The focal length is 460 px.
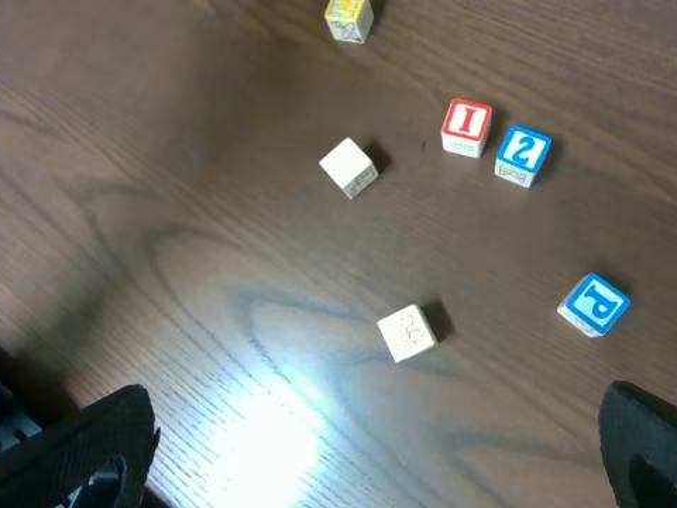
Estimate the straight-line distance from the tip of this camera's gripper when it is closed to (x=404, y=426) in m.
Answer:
0.250

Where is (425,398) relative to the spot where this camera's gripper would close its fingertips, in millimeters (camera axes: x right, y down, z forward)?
(56, 69, 230)

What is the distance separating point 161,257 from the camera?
41.2cm

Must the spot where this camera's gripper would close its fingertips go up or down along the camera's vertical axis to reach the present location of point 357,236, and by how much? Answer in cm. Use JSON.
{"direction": "up", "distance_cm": 4.8}

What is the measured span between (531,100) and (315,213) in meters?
0.194

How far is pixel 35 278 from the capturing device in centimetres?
44.5

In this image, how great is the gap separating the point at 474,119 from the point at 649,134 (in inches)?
5.13

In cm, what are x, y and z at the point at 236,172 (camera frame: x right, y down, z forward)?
(-8.9, -7.1, 40.9)

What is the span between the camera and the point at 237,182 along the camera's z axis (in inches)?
15.99

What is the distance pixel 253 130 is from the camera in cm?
41.3

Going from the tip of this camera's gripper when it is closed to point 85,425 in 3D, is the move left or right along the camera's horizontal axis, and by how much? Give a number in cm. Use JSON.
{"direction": "left", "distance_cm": 4.8}

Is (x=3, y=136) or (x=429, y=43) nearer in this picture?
(x=429, y=43)

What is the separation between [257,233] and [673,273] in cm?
31.3

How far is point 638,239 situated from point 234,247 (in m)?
0.310

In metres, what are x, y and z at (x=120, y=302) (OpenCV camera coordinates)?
(-0.190, 0.043, 0.413)

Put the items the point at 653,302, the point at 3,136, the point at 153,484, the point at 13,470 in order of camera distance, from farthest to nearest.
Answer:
the point at 3,136, the point at 153,484, the point at 653,302, the point at 13,470

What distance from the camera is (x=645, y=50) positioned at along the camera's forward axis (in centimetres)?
33.2

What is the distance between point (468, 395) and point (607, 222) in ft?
0.522

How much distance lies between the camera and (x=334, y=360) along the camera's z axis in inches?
13.75

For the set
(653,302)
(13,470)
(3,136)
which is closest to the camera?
(13,470)

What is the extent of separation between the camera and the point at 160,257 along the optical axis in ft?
1.351

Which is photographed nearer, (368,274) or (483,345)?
(483,345)

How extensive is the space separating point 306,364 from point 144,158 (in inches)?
9.81

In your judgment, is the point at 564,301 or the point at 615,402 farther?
the point at 564,301

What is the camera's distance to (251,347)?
37.0 centimetres

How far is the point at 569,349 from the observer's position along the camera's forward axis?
0.305m

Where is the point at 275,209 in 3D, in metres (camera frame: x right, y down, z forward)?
(-0.052, -0.038, 0.390)
